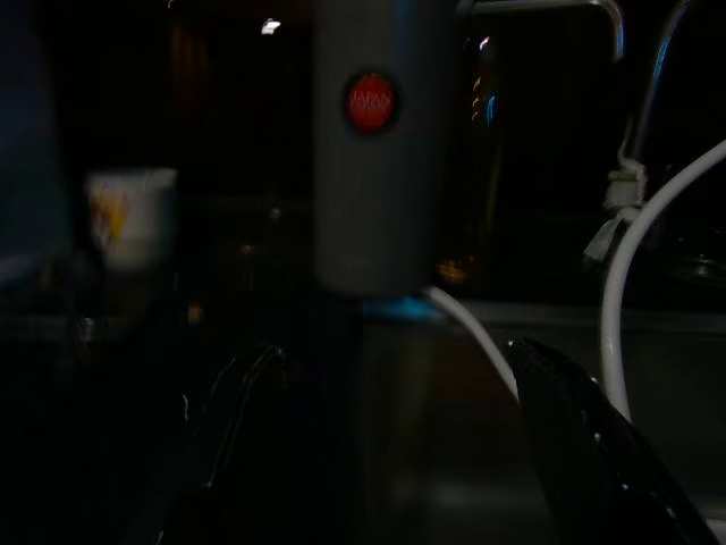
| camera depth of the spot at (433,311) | 45.4 centimeters. |
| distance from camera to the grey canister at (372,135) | 38.3 centimeters. |
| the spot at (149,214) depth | 46.7 centimeters. |
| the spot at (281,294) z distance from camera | 42.0 centimeters. |
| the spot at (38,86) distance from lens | 41.1 centimeters. |
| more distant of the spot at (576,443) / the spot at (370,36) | The spot at (370,36). |
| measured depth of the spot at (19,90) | 39.7 centimeters. |
